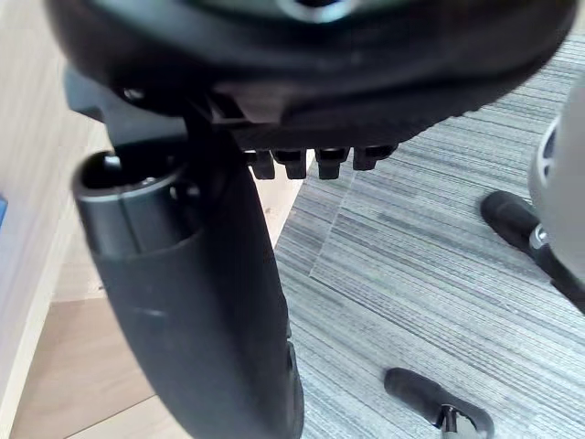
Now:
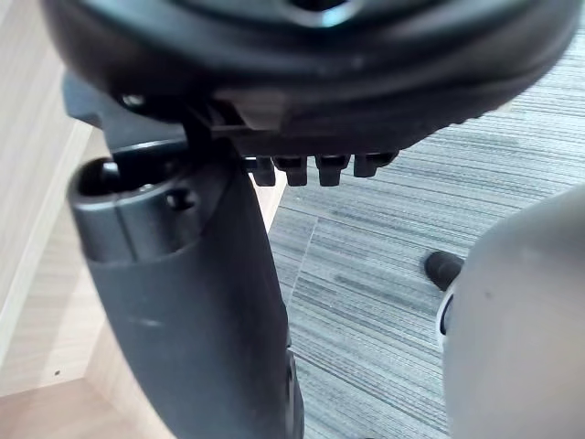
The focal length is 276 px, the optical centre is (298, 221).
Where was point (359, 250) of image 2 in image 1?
[409, 187]
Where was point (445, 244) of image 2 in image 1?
[507, 184]
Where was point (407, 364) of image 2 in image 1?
[446, 303]
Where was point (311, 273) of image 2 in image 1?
[352, 210]
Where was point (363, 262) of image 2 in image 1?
[411, 201]
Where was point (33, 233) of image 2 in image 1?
hidden
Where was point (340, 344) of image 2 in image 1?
[377, 280]
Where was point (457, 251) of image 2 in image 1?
[520, 192]
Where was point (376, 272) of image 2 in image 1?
[424, 211]
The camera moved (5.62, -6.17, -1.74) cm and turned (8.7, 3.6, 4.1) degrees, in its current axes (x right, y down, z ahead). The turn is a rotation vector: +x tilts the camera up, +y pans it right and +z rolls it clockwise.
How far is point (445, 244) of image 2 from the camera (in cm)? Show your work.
Same point in image 1: (507, 184)
Lens distortion: small
Corrected for the turn = (507, 184) rotated by (-8.7, -3.6, -4.1) degrees = (477, 213)
Shift in x = 477 - 445 = 32 px
Pixels from centre = 477 - 298 = 179 px
Depth = (focal length * move right - pixels from centre * move ahead) / shift = (276 * 5.62 - 179 * (-1.74)) / 32 = (1551.12 - (-311.46)) / 32 = 1862.58 / 32 = 58.2 cm
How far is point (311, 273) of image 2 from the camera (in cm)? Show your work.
Same point in image 1: (352, 210)
Lens distortion: small
Corrected for the turn = (352, 210) rotated by (-8.7, -3.6, -4.1) degrees = (335, 249)
Shift in x = 335 - 311 = 24 px
Pixels from centre = 335 - 298 = 37 px
Depth = (focal length * move right - pixels from centre * move ahead) / shift = (276 * 5.62 - 37 * (-1.74)) / 24 = (1551.12 - (-64.38)) / 24 = 1615.5 / 24 = 67.3 cm
